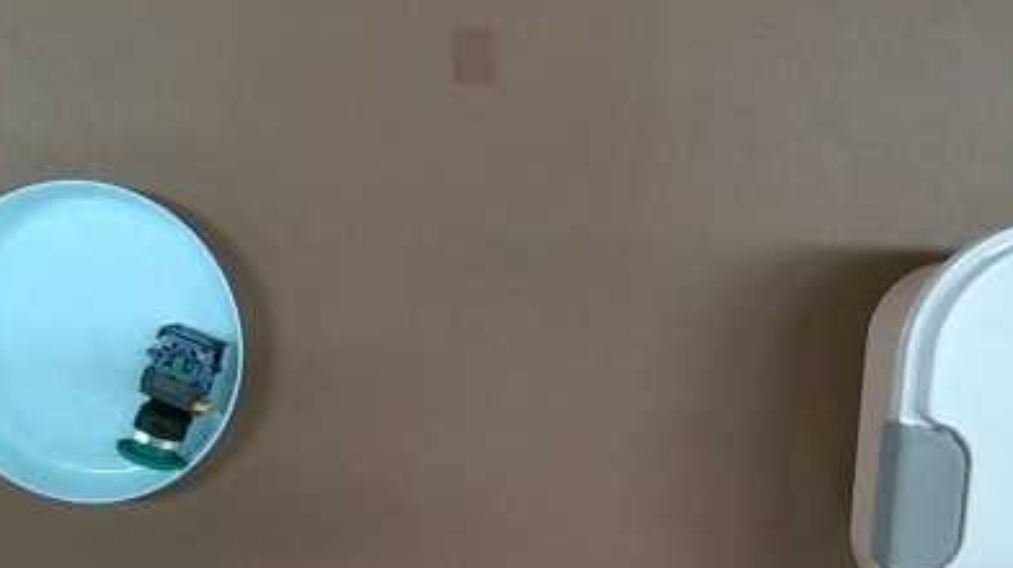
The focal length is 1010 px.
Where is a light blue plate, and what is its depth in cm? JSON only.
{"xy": [55, 285], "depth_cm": 57.7}
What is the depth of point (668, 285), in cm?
56.8
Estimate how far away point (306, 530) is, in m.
0.596
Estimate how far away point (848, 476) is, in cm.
58.0
